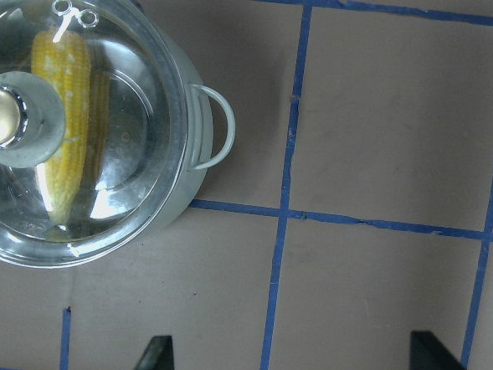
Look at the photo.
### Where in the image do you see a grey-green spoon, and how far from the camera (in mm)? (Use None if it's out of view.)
None

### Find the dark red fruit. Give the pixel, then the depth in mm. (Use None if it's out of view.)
None

